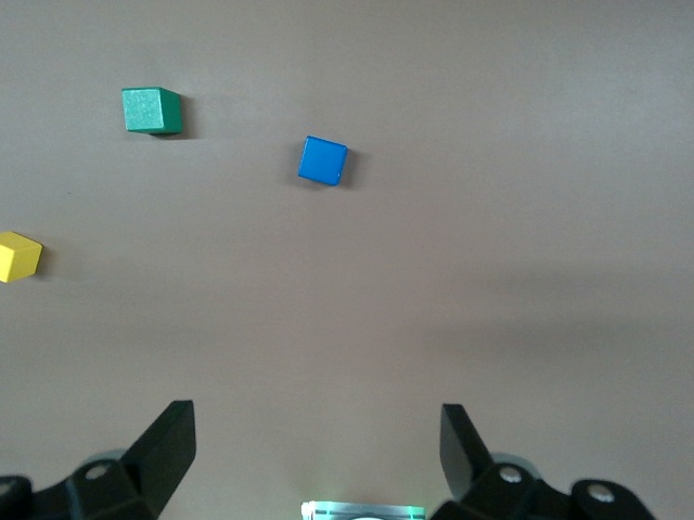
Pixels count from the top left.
- lateral correction for the blue block at (321, 165): Left 0.7 in
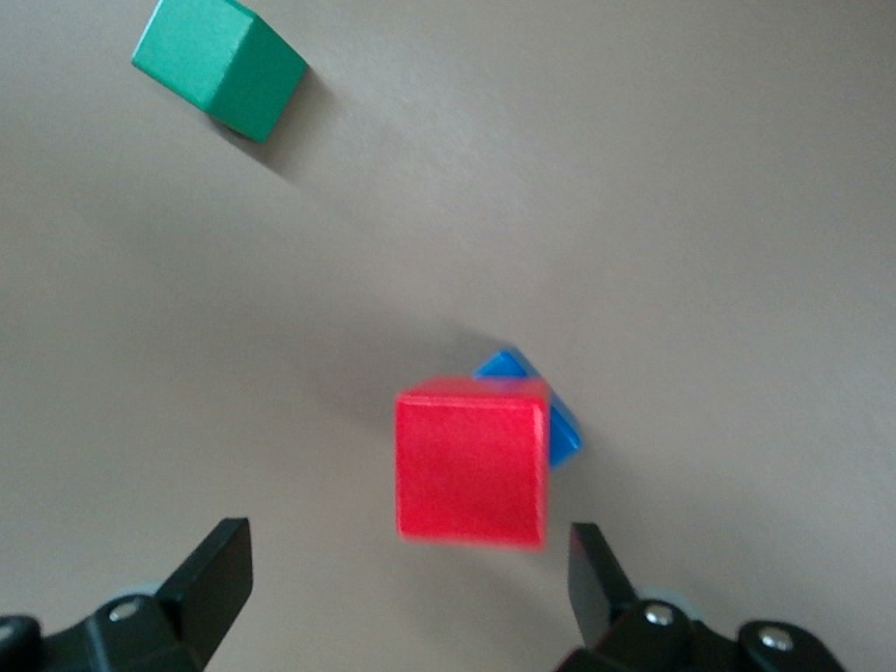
- lateral correction for the red block at (471, 437): Right 0.7 in
